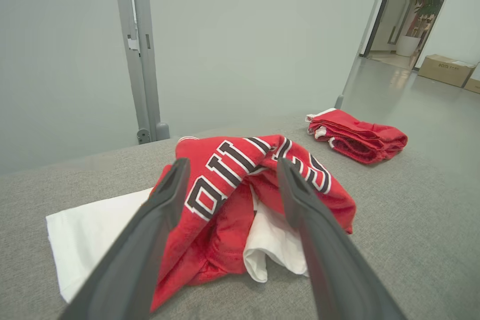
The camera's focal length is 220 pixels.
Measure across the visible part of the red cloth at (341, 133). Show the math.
Actual size ≈ 17.2 cm
Edge pixels: (310, 123), (398, 151)
Size in the image = √((398 − 310)² + (151 − 123)²) = 92 px
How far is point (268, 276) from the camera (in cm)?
19.6
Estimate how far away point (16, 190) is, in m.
0.263
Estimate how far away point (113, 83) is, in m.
0.571
